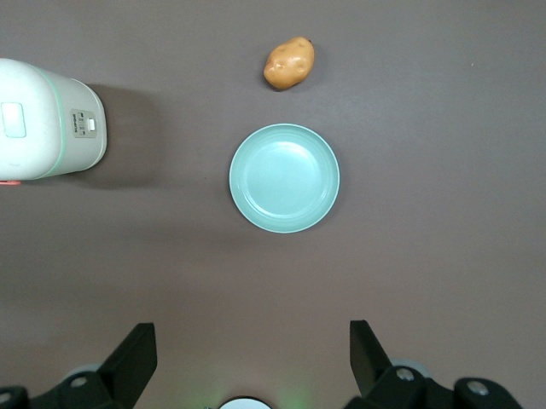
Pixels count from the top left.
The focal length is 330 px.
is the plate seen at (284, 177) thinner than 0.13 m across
no
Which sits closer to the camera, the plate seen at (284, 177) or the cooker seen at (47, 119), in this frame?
cooker
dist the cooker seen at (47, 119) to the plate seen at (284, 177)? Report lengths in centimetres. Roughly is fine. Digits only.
37
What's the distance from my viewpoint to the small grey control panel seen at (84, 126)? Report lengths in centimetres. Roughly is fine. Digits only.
51
